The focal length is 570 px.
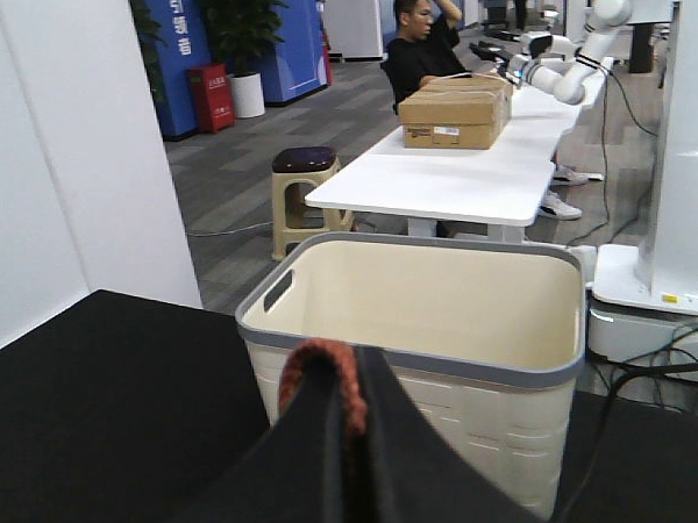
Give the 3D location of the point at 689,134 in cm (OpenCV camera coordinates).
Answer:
(95.2, -35.7, 161.2)

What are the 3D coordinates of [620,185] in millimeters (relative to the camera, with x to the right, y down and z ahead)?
(1614, -455, 3425)

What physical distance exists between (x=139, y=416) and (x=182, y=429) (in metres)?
0.077

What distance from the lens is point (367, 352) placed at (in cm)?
11.3

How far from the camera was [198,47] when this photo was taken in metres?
5.808

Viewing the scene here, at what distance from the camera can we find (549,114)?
2.075m

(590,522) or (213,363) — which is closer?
(590,522)

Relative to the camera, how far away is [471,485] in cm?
7.2

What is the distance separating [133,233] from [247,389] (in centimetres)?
68.0

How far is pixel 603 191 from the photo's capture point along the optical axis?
336.5cm

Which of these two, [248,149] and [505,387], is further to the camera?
[248,149]

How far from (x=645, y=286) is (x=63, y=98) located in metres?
1.766

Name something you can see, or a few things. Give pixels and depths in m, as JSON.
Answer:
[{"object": "towel", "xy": [315, 369], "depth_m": 0.105}]

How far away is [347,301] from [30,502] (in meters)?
0.454

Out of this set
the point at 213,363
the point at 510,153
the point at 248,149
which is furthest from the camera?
the point at 248,149

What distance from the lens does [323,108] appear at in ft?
20.353

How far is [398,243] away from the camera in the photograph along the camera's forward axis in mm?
776

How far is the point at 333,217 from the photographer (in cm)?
294.0
